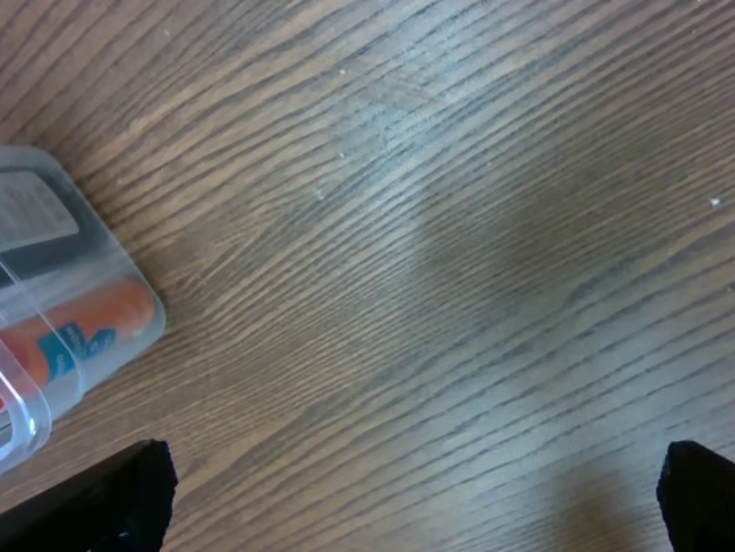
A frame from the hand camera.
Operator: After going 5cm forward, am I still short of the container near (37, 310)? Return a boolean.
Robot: True
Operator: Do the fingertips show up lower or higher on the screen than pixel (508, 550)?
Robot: Higher
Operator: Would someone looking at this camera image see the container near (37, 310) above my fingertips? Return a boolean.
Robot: True
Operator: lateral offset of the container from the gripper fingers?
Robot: Left by 14.2cm
